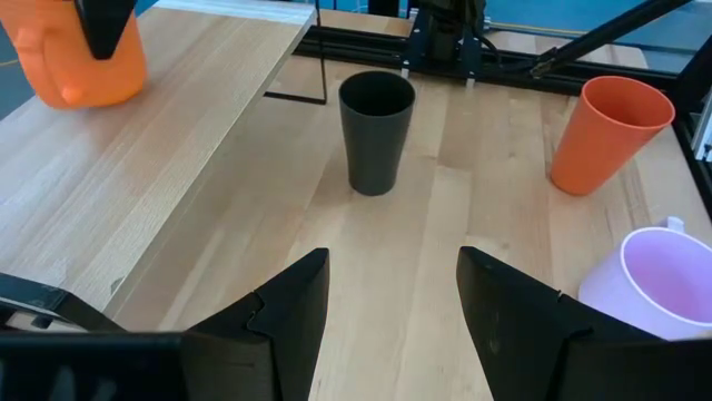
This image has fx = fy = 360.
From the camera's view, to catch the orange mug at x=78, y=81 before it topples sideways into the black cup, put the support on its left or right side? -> right
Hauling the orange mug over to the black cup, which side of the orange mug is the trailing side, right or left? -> left
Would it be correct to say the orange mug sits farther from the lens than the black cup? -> no
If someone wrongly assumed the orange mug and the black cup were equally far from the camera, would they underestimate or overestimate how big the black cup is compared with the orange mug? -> underestimate
